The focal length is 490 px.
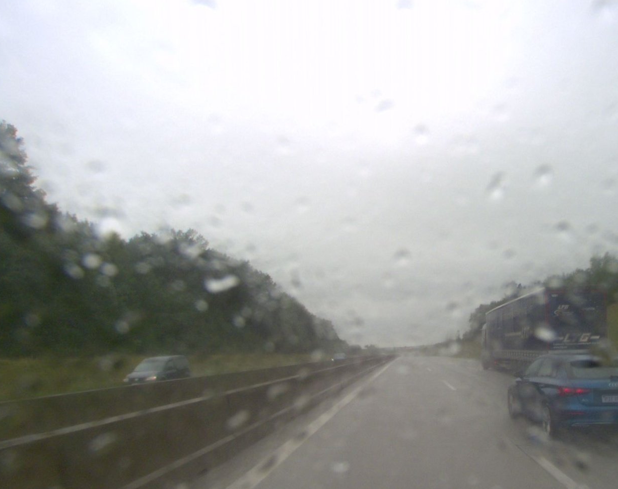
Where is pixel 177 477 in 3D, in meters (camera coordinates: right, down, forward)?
(-1.47, 2.62, 5.53)

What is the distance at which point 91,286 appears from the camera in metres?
61.7

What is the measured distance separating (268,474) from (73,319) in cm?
6164

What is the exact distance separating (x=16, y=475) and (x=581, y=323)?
18.6 metres

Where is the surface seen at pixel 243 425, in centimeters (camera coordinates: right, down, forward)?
(-105, 295, 802)

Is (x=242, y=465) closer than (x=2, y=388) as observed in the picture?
Yes

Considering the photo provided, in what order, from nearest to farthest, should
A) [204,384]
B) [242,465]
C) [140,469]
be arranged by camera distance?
[140,469], [242,465], [204,384]

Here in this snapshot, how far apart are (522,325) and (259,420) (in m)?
13.2

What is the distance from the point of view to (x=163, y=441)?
214 inches

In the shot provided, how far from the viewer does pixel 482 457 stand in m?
5.98

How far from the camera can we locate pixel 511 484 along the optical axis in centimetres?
466

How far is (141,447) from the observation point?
5014mm

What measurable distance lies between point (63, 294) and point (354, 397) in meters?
51.5

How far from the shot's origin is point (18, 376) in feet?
123

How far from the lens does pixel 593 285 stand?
1752cm

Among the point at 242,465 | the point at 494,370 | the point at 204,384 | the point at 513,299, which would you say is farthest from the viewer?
the point at 494,370

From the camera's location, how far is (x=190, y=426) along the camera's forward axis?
6.09 metres

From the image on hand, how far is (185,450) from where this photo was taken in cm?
580

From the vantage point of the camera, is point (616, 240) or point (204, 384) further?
point (616, 240)

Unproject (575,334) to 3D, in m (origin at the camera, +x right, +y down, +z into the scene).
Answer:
(10.39, 3.31, 17.23)

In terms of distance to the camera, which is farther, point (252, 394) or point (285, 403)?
point (285, 403)

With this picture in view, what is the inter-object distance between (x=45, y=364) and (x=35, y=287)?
2061 centimetres

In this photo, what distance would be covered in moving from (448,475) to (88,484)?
3641 millimetres
